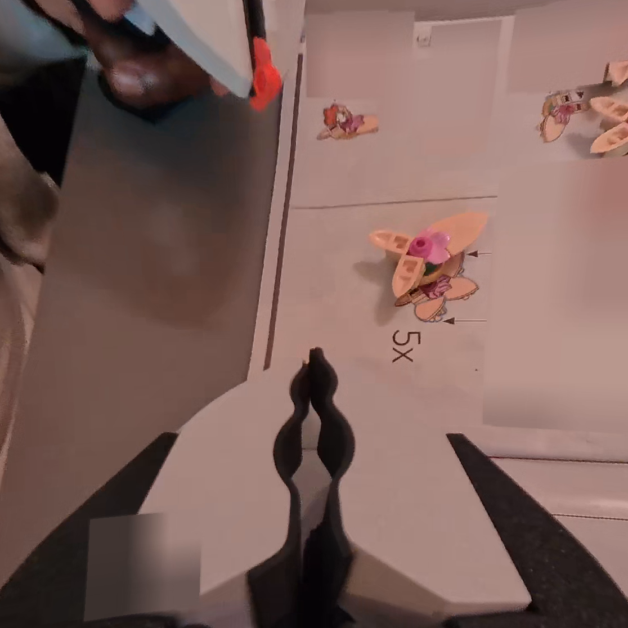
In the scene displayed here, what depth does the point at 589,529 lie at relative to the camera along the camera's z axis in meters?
0.122

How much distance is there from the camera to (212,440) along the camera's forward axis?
3.50 inches

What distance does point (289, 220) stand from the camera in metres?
0.200

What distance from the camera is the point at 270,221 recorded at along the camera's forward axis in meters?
0.201

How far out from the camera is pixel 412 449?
0.284ft

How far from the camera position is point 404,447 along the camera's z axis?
0.287 feet

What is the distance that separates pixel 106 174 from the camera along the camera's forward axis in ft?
0.771

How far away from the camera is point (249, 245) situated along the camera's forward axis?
0.197m

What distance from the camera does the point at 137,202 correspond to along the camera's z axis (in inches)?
8.73
